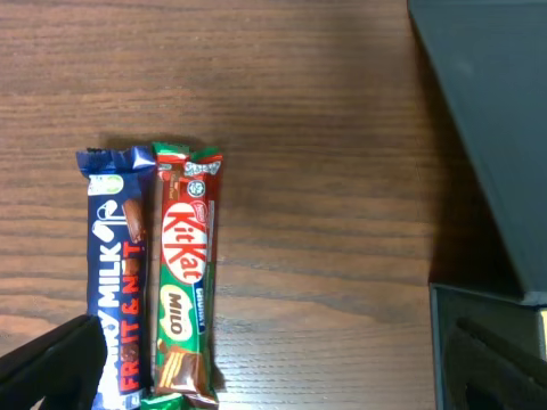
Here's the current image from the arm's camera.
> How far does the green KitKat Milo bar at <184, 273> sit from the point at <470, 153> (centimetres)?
It comes to 14.5 cm.
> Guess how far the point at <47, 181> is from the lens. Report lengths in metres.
Approximately 0.212 m.
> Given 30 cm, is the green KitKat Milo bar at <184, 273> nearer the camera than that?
Yes.
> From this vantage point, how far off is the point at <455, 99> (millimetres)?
It's about 177 mm away.
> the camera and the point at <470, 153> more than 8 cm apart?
Yes.
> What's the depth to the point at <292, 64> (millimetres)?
Around 221 mm.
